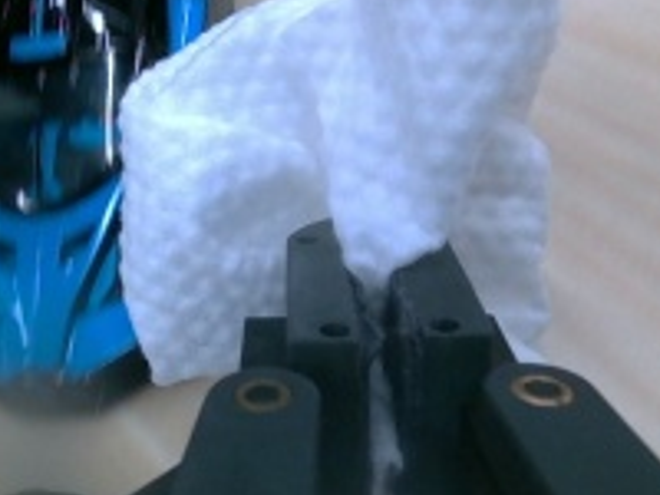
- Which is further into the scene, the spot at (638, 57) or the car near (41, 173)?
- The spot at (638, 57)
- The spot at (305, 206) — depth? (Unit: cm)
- 8.6 cm
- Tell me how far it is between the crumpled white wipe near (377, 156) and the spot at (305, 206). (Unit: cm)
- 1.4 cm
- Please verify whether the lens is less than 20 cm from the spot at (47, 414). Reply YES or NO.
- YES
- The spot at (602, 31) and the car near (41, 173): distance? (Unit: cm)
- 12.7 cm
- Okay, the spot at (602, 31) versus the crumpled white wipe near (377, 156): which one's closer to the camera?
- The crumpled white wipe near (377, 156)
